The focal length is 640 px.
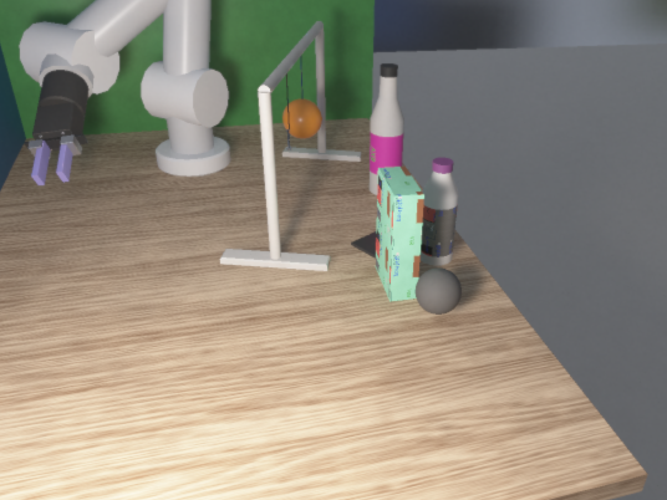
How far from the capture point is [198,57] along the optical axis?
1186mm

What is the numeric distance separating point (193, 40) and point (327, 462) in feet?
2.700

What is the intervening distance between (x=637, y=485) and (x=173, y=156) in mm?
968

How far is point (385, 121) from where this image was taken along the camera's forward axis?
110.5 centimetres

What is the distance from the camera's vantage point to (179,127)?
48.40 inches

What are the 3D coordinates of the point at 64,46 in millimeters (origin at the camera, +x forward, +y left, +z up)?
(1110, 439, 334)

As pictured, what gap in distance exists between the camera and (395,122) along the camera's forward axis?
110.7cm

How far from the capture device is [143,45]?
54.02 inches

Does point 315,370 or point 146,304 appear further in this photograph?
point 146,304

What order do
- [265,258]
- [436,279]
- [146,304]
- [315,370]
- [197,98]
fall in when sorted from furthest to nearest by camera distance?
1. [197,98]
2. [265,258]
3. [146,304]
4. [436,279]
5. [315,370]

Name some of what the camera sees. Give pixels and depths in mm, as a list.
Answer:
- bottle [439,214]: 921 mm
- box [398,231]: 830 mm
- ball [438,291]: 819 mm

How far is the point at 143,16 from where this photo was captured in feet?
3.764

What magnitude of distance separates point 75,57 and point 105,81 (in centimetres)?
7.3

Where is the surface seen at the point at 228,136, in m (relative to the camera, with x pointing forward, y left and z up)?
(1.438, 0.227, 0.249)

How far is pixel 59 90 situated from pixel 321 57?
0.453 metres

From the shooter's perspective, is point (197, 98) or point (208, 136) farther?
point (208, 136)

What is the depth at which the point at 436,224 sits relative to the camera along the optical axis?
0.931 meters

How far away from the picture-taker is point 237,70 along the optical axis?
1.434m
